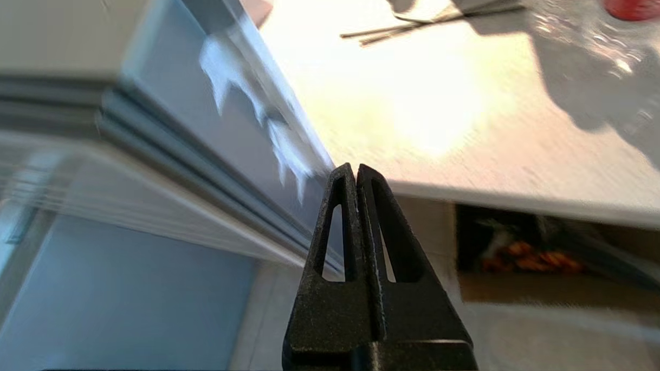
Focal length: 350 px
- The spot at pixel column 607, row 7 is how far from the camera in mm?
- Relative to the camera, the spot at pixel column 607, row 7 sits at a depth of 349 millimetres.
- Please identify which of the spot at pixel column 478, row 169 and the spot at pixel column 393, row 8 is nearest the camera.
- Comparing the spot at pixel column 478, row 169 with the spot at pixel column 393, row 8, the nearer to the camera is the spot at pixel column 478, row 169.
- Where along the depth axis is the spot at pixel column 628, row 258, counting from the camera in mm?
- The distance from the camera to the spot at pixel column 628, row 258 comes out to 816 millimetres.
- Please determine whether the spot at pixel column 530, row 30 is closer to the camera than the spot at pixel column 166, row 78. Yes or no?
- No.
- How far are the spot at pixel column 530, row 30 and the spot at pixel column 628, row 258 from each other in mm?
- The real-world distance between the spot at pixel column 530, row 30 and the spot at pixel column 628, row 258 is approximately 690 millimetres.
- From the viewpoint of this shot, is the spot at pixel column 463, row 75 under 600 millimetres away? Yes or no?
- Yes.
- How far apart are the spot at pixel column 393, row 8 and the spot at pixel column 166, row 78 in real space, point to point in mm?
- The segment joining the spot at pixel column 393, row 8 and the spot at pixel column 166, row 78 has a length of 477 millimetres.
